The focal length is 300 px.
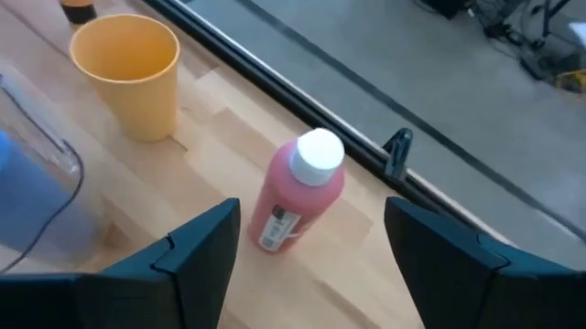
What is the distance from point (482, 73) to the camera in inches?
79.73

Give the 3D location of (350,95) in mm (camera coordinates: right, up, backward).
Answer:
(322, 368, -1641)

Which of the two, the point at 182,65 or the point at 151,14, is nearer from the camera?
the point at 182,65

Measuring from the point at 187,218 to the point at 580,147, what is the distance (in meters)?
2.491

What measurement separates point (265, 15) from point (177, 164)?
68.94 inches

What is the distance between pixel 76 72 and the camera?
0.343 m

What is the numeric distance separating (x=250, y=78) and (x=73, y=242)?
10.37 inches

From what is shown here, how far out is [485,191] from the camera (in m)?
1.517

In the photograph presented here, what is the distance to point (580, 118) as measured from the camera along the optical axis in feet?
6.587

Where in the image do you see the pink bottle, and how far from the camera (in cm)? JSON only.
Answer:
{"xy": [298, 194], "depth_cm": 17.7}

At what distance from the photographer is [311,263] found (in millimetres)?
294

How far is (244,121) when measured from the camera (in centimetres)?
36.0

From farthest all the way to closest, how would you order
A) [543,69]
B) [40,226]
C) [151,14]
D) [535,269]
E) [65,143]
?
[543,69], [151,14], [65,143], [40,226], [535,269]

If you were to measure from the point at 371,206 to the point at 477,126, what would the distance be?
69.17 inches

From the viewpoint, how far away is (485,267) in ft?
0.201

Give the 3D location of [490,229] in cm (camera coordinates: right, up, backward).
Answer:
(23.1, -7.9, -34.1)

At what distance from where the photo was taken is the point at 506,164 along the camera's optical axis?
1.649m

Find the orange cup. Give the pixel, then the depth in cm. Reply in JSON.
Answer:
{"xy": [128, 73], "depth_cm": 29.2}

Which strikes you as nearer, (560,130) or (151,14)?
(151,14)
